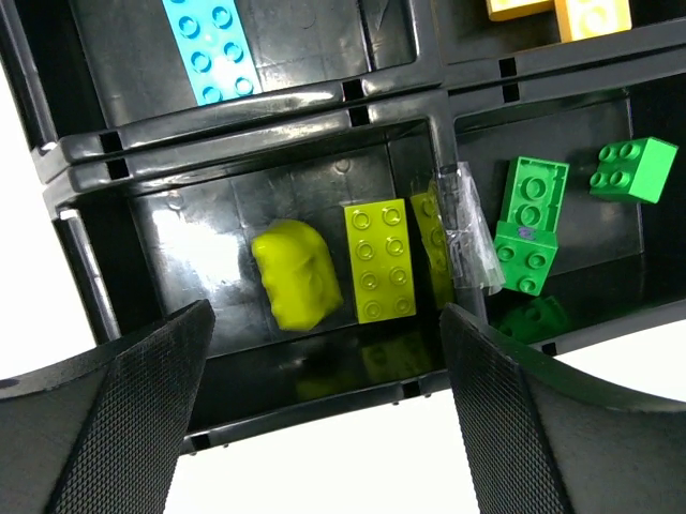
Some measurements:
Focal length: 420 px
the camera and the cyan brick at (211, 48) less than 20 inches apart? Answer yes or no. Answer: yes
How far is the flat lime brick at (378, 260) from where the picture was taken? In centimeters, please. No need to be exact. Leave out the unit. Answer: 22
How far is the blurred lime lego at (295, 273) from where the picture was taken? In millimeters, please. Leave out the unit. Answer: 197
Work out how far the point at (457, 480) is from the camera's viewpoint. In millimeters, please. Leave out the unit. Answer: 275
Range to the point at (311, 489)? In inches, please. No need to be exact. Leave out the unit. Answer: 10
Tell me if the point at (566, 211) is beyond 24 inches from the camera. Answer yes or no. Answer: no
